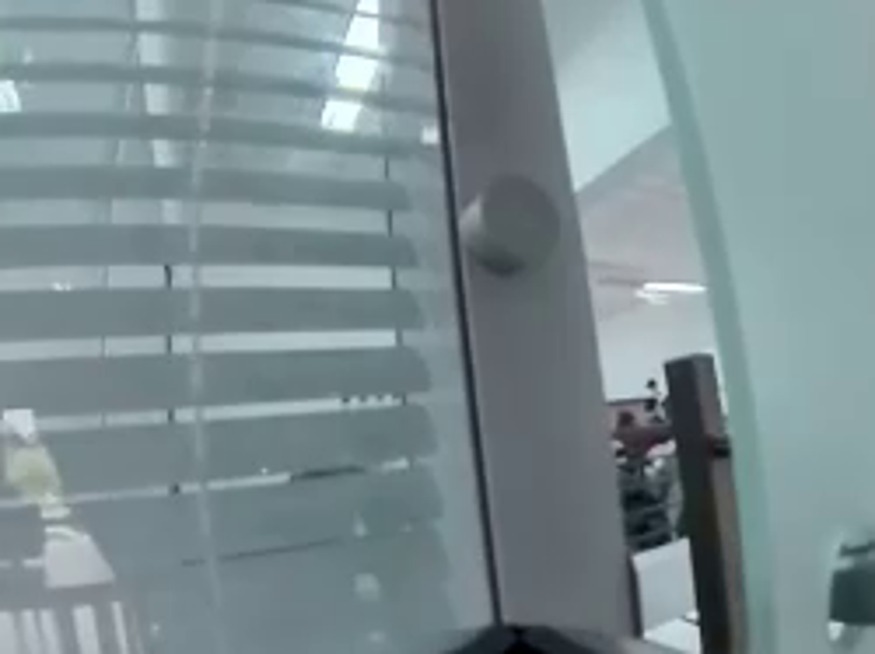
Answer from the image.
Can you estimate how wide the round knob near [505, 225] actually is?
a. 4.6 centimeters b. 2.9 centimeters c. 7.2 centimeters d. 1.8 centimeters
b.
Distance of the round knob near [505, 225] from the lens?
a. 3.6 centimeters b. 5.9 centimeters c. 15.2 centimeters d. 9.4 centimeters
c.
